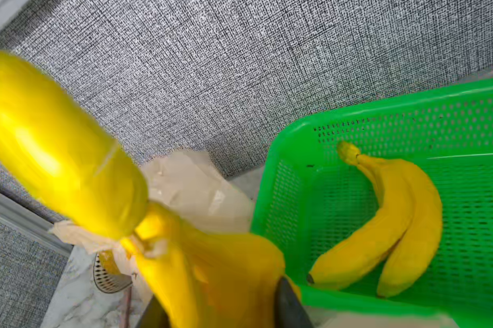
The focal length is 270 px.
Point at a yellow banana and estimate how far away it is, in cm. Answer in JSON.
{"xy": [412, 256], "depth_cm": 29.4}
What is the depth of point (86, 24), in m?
0.442
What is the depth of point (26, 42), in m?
0.463
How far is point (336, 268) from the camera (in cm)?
30.0
